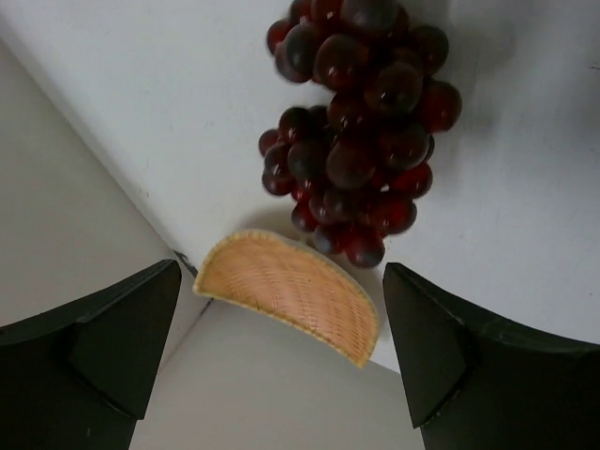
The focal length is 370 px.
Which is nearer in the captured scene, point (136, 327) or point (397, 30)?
point (136, 327)

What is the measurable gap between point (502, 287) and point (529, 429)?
220 mm

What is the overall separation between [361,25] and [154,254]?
556 mm

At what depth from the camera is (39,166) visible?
1.419 ft

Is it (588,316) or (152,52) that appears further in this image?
(152,52)

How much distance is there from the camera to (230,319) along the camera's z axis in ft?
2.33

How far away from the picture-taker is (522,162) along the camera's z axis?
18.1cm

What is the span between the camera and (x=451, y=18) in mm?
150

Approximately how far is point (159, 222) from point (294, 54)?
45.2 centimetres

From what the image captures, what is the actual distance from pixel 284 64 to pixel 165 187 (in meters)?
0.32

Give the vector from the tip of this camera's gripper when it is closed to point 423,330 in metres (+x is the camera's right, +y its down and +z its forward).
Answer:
(0.043, 0.013, -0.044)

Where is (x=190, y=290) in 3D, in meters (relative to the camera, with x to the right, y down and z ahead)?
(-0.192, 0.116, 0.691)

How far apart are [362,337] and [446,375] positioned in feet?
1.03

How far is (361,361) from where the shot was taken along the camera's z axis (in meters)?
0.42

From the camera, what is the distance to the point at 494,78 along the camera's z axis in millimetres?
159

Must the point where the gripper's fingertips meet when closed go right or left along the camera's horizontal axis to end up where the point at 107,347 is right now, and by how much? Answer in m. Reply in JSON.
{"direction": "left", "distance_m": 0.043}

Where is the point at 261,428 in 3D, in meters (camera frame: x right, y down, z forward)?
(-0.050, 0.312, 0.570)

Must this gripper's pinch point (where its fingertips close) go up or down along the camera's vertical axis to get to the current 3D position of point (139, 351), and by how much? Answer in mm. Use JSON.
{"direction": "down", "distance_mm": 21}

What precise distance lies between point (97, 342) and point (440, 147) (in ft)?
0.60

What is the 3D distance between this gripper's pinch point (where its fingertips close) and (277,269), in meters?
0.27

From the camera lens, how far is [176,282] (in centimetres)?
15.0

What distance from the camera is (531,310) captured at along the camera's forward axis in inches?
10.12

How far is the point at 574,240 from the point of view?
0.20 m

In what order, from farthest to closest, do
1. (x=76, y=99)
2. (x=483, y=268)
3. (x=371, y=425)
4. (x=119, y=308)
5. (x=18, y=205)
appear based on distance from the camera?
(x=371, y=425), (x=18, y=205), (x=76, y=99), (x=483, y=268), (x=119, y=308)

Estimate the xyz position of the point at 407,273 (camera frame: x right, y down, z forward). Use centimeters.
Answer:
(3.9, 1.5, 12.7)

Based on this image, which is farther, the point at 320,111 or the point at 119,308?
the point at 320,111

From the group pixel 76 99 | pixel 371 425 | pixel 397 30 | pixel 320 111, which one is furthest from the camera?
pixel 371 425
